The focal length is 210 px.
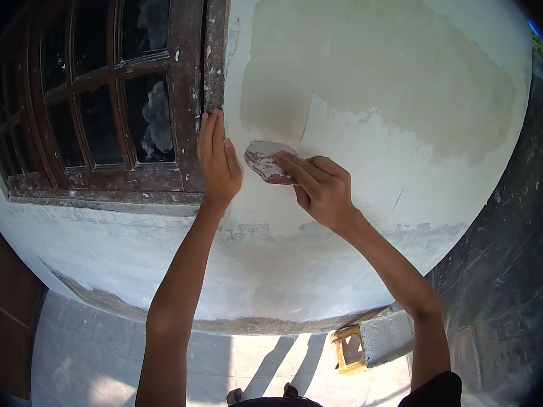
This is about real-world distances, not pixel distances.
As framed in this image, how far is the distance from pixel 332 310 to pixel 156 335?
3.006 ft

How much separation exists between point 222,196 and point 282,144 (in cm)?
13.3

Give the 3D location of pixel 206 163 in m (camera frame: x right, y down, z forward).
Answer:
(-0.107, -0.065, 0.325)

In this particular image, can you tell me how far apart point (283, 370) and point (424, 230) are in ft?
3.93

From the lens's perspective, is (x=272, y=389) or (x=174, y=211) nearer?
(x=174, y=211)

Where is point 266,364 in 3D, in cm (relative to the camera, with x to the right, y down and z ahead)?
(-2.5, 105.0, 106.7)

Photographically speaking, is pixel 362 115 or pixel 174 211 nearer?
pixel 362 115

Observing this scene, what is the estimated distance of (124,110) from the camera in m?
0.30

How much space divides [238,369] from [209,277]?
0.91 m

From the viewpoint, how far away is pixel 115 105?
282mm

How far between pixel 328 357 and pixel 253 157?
1459 millimetres

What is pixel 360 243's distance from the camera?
289 mm

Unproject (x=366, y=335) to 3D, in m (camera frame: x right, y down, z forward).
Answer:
(0.505, 0.688, 0.844)

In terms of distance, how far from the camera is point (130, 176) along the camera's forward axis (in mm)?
391

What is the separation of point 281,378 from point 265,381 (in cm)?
11.3

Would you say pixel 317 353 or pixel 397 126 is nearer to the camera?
pixel 397 126

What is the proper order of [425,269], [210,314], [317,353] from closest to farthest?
[425,269] → [210,314] → [317,353]

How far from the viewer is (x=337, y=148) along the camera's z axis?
346mm

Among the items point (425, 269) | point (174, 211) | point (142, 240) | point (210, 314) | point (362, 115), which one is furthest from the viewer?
point (210, 314)

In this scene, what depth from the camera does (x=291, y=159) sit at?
0.28 m

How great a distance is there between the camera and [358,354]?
1103 mm

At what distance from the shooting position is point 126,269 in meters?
0.60

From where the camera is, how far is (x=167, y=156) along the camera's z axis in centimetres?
38.6
